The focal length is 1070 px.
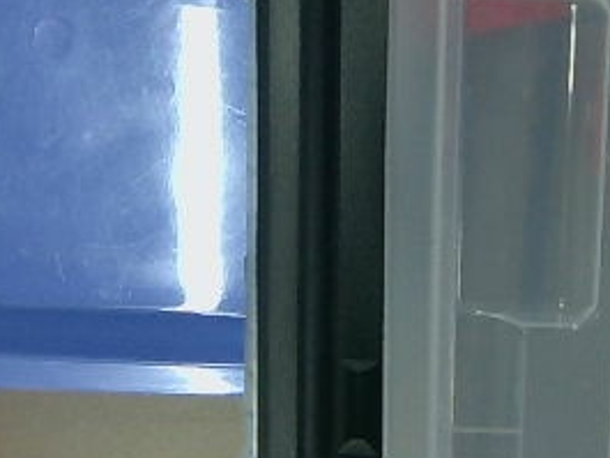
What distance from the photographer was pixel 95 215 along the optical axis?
1.433 feet

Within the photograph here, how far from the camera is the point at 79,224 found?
439 mm

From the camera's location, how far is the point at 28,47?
0.423m

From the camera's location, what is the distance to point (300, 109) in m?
0.244

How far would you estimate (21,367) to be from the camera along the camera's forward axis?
0.430 metres

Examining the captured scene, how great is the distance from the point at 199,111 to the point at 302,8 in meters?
0.187

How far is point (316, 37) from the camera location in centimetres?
24.0

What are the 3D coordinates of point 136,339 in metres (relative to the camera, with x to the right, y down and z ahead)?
(-0.065, 0.043, 0.434)

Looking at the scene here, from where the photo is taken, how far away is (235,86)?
1.369 ft

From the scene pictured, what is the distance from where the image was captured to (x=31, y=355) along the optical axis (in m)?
0.430

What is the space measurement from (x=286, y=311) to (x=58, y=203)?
206 millimetres

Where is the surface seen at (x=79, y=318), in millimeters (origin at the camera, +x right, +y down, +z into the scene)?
(-89, 35, 444)

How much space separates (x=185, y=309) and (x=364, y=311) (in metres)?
0.191

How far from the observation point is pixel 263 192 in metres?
0.250

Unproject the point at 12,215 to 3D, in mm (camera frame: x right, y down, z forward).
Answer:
(-116, -6, 441)
